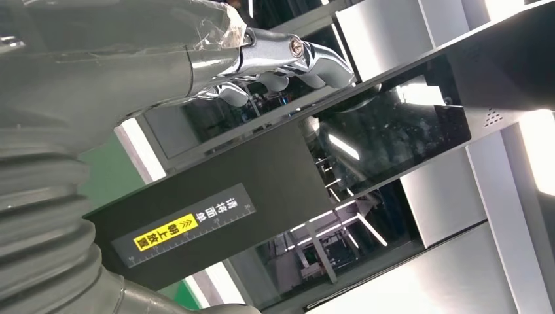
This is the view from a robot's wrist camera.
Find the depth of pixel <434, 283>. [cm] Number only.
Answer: 281.4
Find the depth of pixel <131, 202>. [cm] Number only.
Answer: 38.3
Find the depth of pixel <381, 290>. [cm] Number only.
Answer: 282.1
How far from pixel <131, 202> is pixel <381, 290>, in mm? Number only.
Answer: 3008
